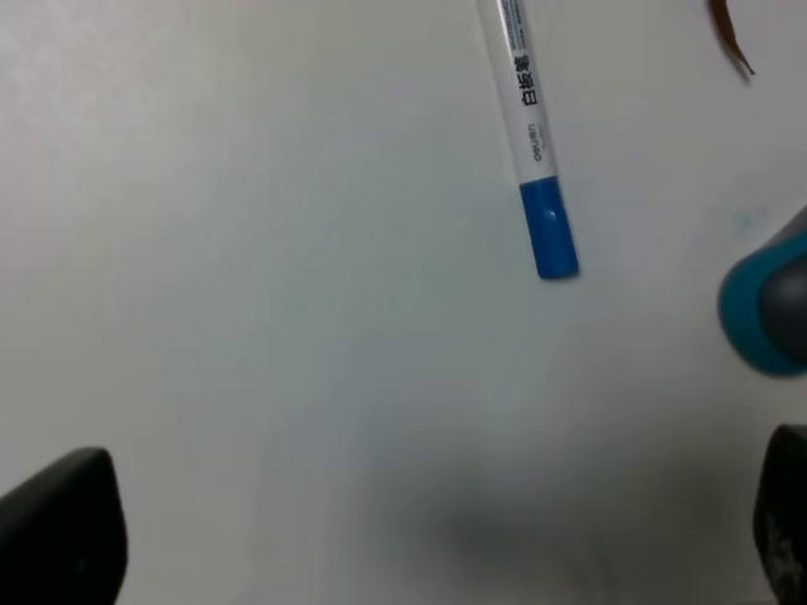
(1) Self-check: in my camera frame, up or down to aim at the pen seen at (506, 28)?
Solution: up
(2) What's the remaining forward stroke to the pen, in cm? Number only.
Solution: 20.1
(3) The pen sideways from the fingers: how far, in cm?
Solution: right by 3.4
